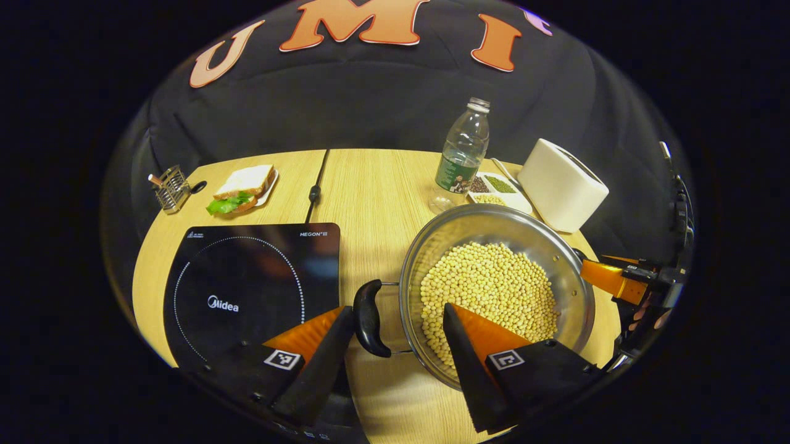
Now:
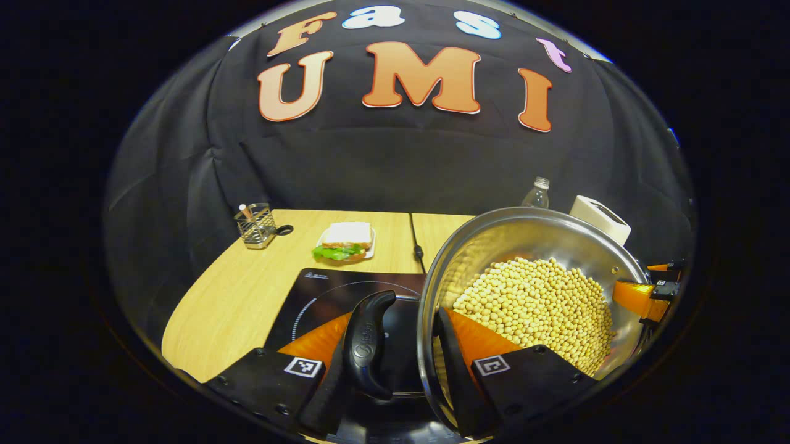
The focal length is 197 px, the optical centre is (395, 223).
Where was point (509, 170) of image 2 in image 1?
[454, 106]
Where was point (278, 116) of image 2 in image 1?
[203, 81]
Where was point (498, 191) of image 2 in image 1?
[439, 130]
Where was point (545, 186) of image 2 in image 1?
[484, 109]
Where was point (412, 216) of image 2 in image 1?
[330, 152]
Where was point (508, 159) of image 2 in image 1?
[454, 94]
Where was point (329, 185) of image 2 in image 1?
[248, 134]
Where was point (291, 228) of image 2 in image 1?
[205, 184]
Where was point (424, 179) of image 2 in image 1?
[347, 116]
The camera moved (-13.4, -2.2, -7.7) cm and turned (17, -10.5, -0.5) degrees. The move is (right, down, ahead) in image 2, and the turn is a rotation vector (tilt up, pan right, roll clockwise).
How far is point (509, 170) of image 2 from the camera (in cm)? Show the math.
Match in image 1: (454, 106)
Lens distortion: too large to triangulate
Depth by eye: about 56.3 cm
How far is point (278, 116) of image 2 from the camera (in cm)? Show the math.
Match in image 1: (203, 81)
Lens distortion: too large to triangulate
Depth by eye: about 48.4 cm
